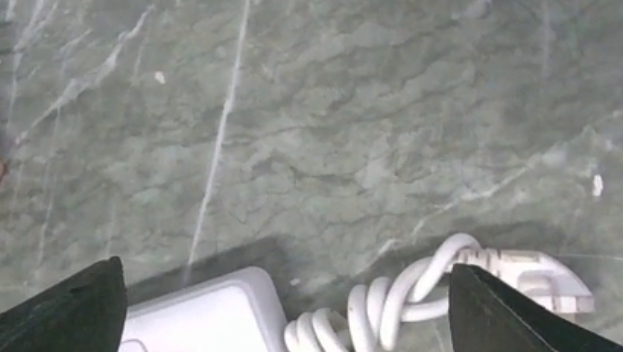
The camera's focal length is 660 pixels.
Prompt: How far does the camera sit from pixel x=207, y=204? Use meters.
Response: Around 0.294 meters

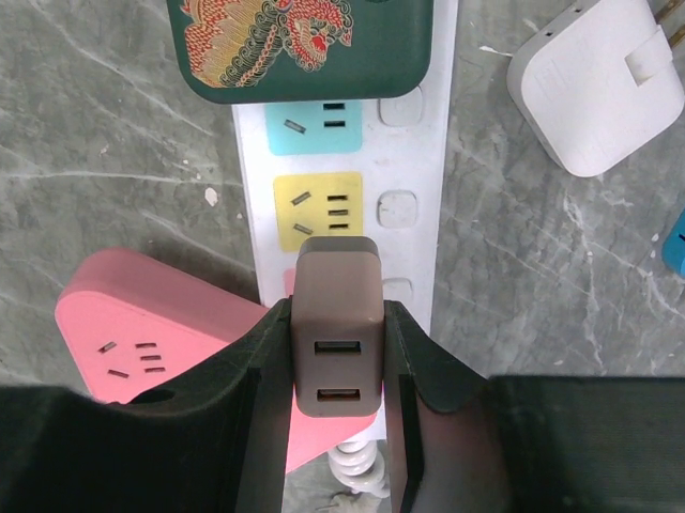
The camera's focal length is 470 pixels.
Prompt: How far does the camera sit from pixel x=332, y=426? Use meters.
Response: Around 0.207 meters

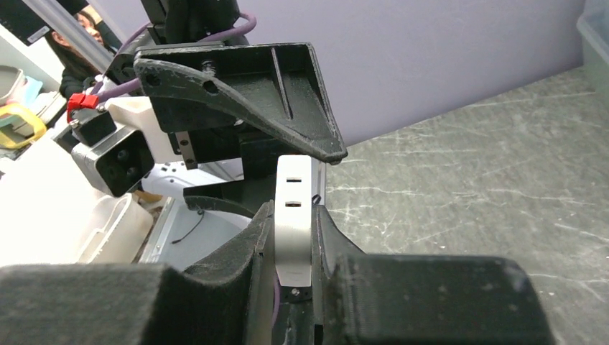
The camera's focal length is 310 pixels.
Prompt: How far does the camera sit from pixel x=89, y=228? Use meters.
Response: Around 1.207 meters

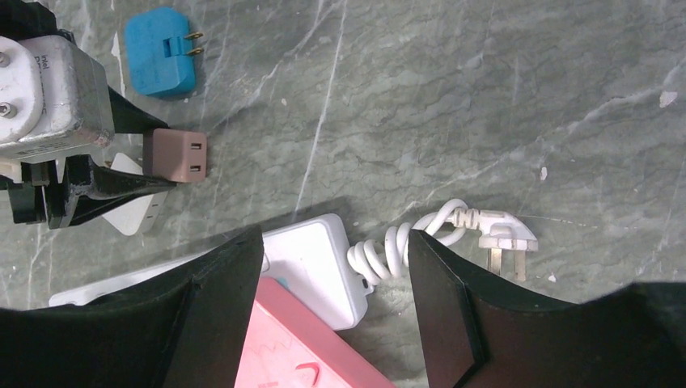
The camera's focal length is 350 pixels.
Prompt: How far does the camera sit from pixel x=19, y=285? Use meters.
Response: Around 0.390 meters

